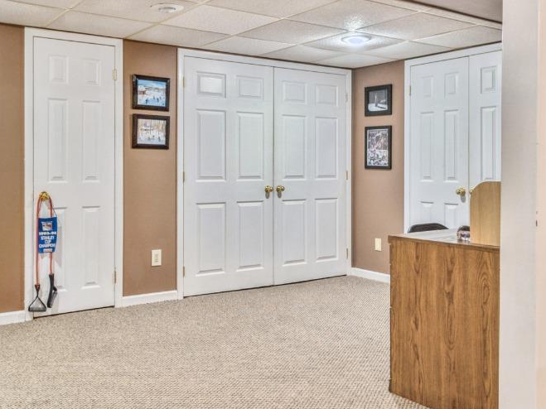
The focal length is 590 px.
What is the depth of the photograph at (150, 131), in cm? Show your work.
Edges: (131, 131), (170, 131)
Physical span ≈ 30.5 cm
Span in pixels = 170 - 131 = 39 px
Distance = focal length · physical span / span in pixels = 590 · 30.5 / 39 = 461.4 cm
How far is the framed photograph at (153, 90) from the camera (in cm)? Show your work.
Edges: (131, 93), (170, 93)
Physical span ≈ 30.1 cm
Span in pixels = 170 - 131 = 39 px
Distance = focal length · physical span / span in pixels = 590 · 30.1 / 39 = 455.4 cm
